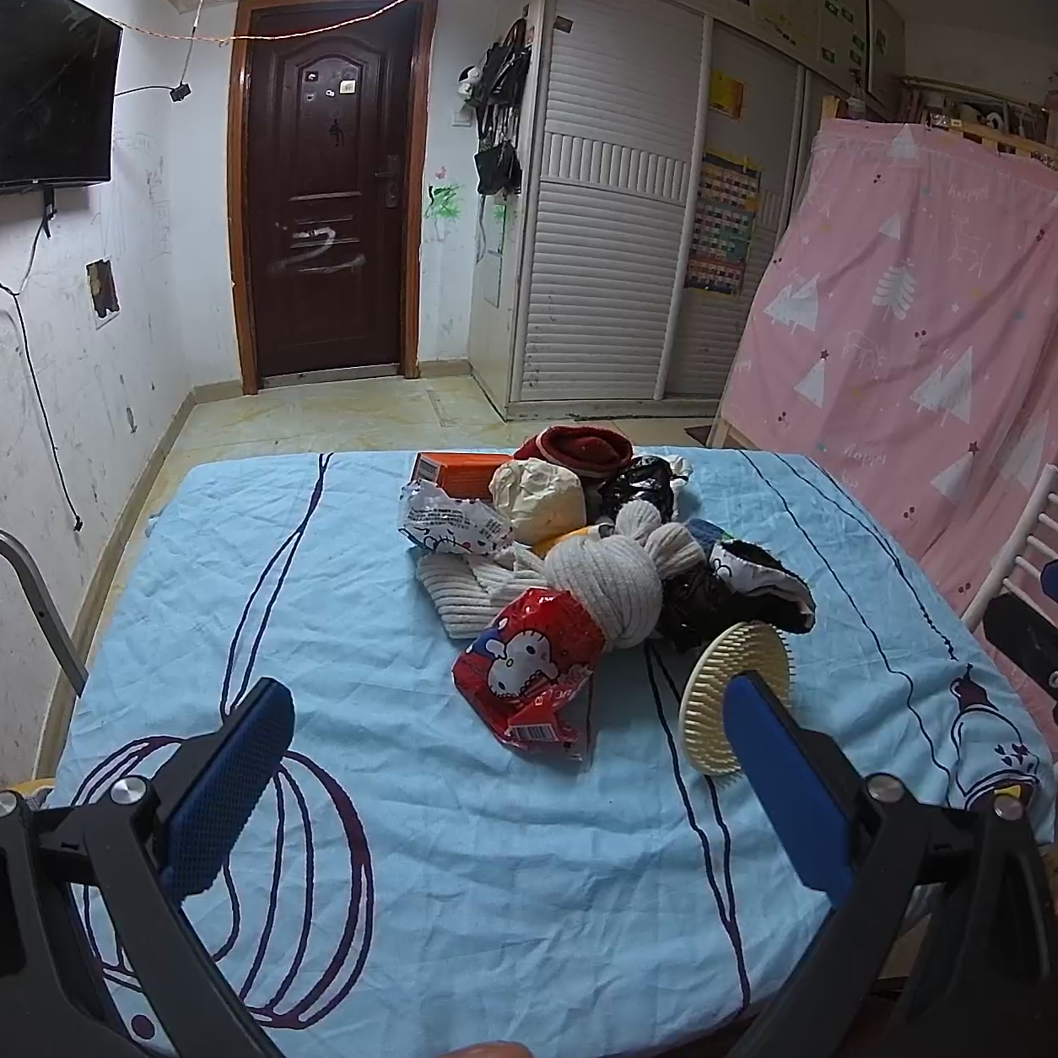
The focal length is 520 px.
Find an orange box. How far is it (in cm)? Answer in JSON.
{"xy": [461, 473], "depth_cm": 29.4}
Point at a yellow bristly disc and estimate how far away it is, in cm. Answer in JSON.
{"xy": [742, 648], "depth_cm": 20.8}
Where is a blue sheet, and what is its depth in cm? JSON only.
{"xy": [423, 892], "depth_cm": 15.2}
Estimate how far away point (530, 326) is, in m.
1.955
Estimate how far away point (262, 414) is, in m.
2.135
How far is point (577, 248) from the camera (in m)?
1.792
